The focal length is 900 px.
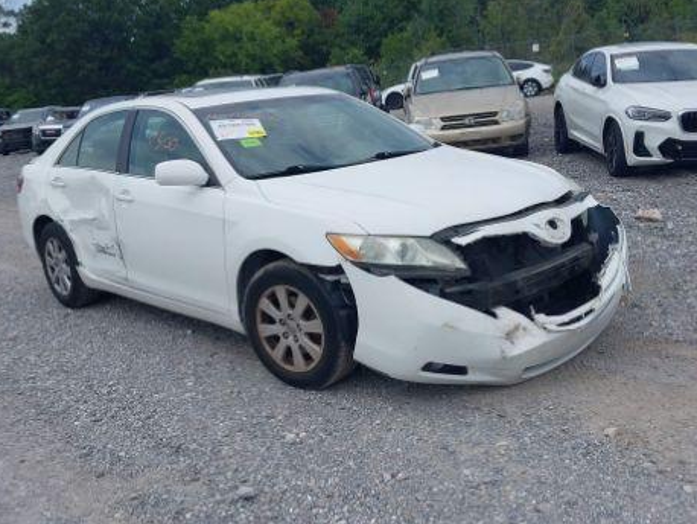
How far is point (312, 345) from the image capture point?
4805 mm

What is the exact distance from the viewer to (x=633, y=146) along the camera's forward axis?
32.8 feet

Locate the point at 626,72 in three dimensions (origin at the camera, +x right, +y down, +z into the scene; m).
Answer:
(3.40, -2.32, 11.03)

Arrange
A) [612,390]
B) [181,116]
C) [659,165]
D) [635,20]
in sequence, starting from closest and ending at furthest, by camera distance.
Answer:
[612,390] → [181,116] → [659,165] → [635,20]

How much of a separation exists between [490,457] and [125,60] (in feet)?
193

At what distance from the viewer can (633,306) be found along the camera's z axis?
5975mm

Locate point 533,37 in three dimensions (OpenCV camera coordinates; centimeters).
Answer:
(885, -1073, 4316)

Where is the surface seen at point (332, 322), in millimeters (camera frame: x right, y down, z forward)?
(-82, 308, 4596)

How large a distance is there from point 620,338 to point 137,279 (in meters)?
3.15

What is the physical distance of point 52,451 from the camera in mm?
4534

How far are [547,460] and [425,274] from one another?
105 cm

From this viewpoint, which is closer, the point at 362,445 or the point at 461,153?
the point at 362,445

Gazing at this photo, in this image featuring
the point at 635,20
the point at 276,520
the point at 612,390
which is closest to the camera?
the point at 276,520

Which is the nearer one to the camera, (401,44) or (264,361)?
(264,361)

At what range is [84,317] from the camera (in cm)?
694

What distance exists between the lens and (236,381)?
5229mm

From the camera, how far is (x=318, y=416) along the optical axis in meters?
4.61

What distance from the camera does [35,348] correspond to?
6.32 metres

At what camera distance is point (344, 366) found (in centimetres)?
475

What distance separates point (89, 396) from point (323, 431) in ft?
5.29

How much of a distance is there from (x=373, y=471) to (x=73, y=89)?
57.4 m

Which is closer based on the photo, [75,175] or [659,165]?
[75,175]

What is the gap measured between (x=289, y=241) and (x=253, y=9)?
70.2 m
